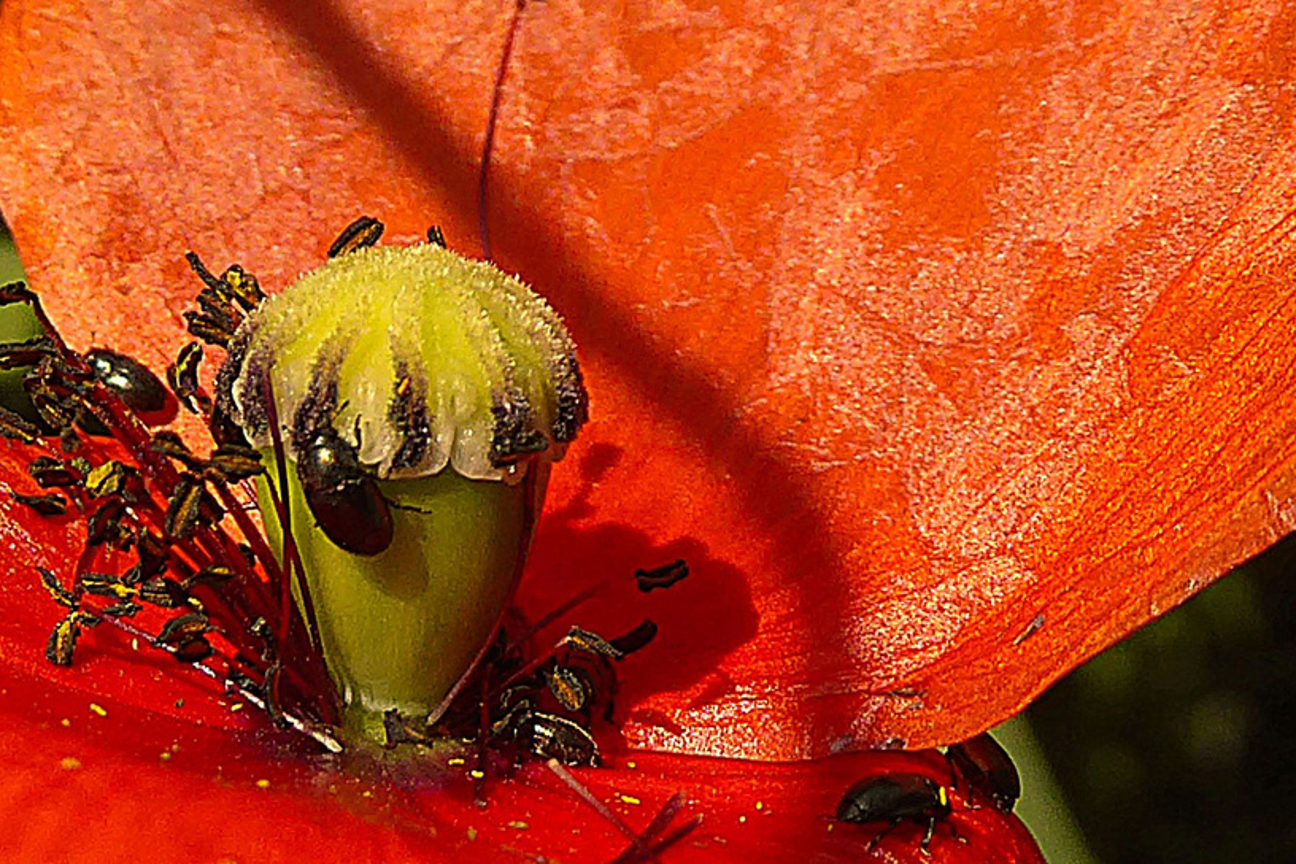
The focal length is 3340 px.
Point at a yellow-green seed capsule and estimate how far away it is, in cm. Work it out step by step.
Pixel: (405, 456)
Endpoints: (381, 737), (405, 250)
Span in the image = √((405 - 381)² + (737 - 250)²) = 488 px
Real span ≈ 1.2 cm
Depth = focal length × real span / span in the image = 3340 × 1.2 / 488 = 8.2 cm
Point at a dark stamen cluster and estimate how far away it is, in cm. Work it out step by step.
Pixel: (227, 556)
Endpoints: (0, 362), (594, 763)
Span in the image = √((594 - 0)² + (763 - 362)²) = 717 px
Real span ≈ 1.9 cm
Depth = focal length × real span / span in the image = 3340 × 1.9 / 717 = 8.9 cm
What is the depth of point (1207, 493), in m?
0.083
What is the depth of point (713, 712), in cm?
8.8
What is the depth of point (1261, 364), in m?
0.085
